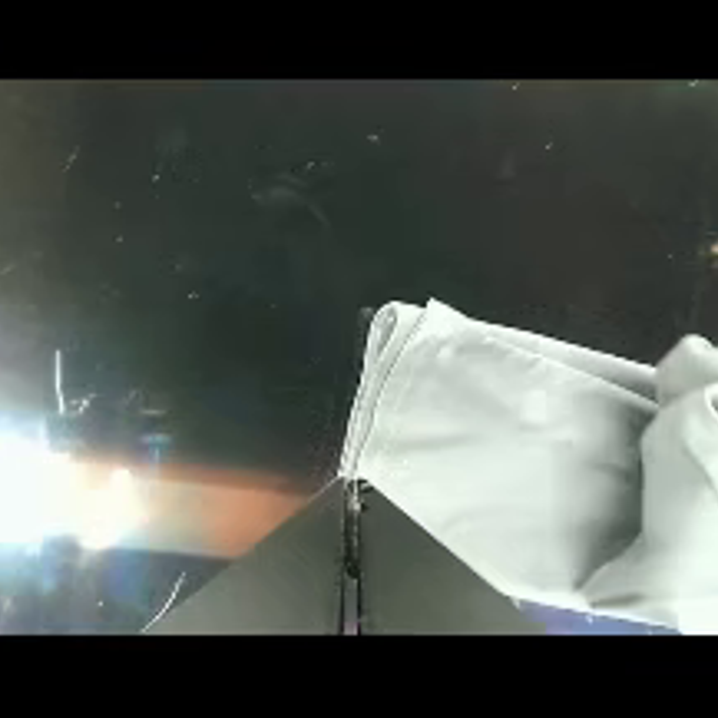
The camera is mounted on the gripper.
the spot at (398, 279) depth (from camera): 51 centimetres
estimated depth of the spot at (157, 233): 47 centimetres
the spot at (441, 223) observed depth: 52 centimetres
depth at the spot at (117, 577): 46 centimetres
